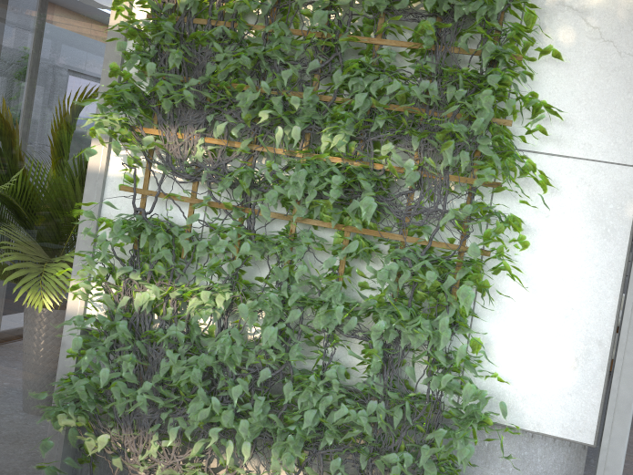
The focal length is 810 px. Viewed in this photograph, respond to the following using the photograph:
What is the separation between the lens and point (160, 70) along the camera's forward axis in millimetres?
2984

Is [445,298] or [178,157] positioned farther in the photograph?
[178,157]

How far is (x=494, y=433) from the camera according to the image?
273 centimetres

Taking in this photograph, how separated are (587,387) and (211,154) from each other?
155 centimetres

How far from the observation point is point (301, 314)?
2.82 m

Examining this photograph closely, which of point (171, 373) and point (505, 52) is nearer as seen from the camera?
point (505, 52)

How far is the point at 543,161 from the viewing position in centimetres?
270

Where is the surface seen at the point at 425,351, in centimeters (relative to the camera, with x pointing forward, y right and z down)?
(266, 36, 37)

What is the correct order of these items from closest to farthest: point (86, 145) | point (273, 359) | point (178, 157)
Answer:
point (273, 359) < point (178, 157) < point (86, 145)

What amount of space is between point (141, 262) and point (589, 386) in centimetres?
165

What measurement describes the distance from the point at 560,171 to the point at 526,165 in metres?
0.18

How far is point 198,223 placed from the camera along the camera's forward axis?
3.12 m

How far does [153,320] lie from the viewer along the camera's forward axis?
3.19 m

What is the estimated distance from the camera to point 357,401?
279 cm

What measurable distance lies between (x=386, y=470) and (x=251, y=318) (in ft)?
2.26

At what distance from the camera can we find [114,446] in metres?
3.08

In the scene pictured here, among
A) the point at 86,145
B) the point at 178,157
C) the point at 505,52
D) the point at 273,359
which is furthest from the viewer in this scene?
the point at 86,145

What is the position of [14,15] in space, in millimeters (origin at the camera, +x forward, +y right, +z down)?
(3386, -1250, -921)

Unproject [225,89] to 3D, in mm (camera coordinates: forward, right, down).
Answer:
(2911, -327, -531)

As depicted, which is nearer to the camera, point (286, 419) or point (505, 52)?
point (505, 52)

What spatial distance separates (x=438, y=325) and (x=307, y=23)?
121 cm

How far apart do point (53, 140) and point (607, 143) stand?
2156 millimetres

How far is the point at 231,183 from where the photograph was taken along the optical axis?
114 inches
